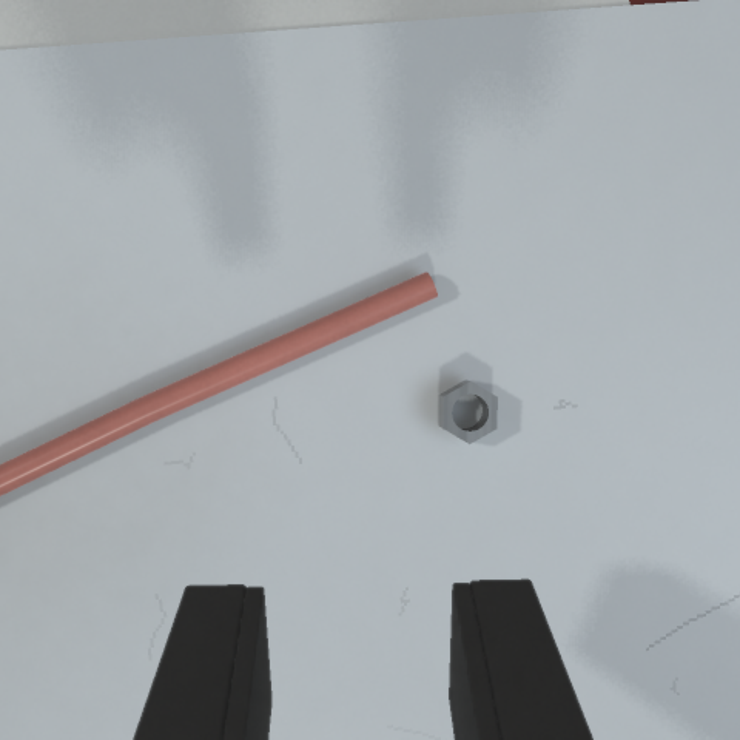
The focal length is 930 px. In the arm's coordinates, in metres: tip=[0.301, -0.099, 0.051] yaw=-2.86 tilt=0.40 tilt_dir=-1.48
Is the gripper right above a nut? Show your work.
Nut: at (481, 424)
Spot straight below the gripper: (329, 529)
Offset right in the image ≈ 0.027 m
Offset up in the image ≈ 0.019 m
Image right, in the arm's axes = (cos(yaw), sin(yaw)) = (cos(-2.86), sin(-2.86)) = (-0.961, -0.278)
Image up, in the arm's axes = (-sin(yaw), cos(yaw)) = (0.278, -0.961)
Move = offset right × image right + offset up × image up = 0.027 × (-0.961, -0.278) + 0.019 × (0.278, -0.961) = (-0.021, -0.026) m
Target = tip + move = (0.301, -0.099) + (-0.021, -0.026) = (0.280, -0.125) m
Length of the move = √((-0.021)² + (-0.026)²) = 0.033 m
Lined up (within 0.02 m)? 0.033 ≥ 0.02, so no
